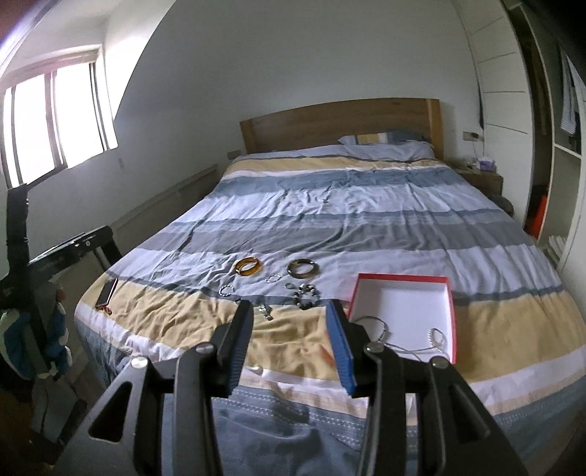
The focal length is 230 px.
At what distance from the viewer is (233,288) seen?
0.571 m

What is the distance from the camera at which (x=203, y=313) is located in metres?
0.499

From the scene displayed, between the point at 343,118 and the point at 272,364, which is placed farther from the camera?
the point at 343,118

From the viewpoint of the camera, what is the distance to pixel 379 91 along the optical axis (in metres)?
1.468

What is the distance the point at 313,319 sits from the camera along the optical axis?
43.2 cm

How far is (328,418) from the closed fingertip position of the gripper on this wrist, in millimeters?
252

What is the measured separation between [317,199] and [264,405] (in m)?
0.884

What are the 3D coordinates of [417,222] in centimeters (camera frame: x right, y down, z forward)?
(42.7, -7.9, 66.3)

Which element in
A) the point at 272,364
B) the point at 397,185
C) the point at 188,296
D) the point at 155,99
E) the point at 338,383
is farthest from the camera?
the point at 155,99

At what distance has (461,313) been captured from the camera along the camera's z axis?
337 mm

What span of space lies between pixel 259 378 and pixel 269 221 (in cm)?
64.5

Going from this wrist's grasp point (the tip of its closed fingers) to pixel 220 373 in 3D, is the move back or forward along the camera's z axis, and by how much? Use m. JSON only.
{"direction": "back", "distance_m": 0.061}

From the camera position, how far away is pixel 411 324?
14.48 inches

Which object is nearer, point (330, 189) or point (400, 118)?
point (330, 189)

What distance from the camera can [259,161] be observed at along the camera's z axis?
67.02 inches

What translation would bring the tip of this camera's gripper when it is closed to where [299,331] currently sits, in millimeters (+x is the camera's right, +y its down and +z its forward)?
(18, 130, 288)

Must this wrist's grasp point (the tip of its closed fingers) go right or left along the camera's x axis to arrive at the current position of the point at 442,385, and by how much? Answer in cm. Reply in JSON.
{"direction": "right", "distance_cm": 5.1}

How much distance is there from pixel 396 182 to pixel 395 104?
1011 mm

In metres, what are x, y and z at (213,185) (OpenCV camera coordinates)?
(-0.834, -0.662, 2.310)

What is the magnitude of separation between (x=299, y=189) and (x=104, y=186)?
1355mm

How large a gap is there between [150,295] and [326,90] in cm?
197.4

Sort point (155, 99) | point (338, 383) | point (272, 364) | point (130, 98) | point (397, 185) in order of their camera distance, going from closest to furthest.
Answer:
1. point (338, 383)
2. point (272, 364)
3. point (397, 185)
4. point (130, 98)
5. point (155, 99)

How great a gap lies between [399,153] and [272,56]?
1451 millimetres

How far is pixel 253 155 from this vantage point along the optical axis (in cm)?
181.5

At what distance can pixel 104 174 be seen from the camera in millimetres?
1121

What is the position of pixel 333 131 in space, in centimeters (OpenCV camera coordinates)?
(38.0, -99.6, 174.4)

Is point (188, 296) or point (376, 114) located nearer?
point (188, 296)
